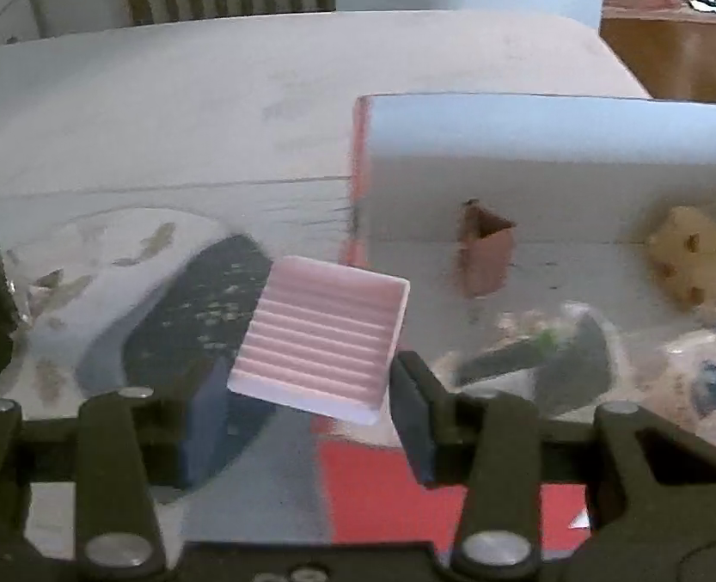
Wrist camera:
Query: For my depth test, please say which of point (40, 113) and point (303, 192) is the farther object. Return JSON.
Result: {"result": "point (40, 113)"}
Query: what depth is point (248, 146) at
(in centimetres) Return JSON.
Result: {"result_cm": 48.4}
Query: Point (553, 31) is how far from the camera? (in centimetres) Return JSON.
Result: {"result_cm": 60.6}
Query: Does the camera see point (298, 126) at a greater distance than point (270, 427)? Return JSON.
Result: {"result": true}
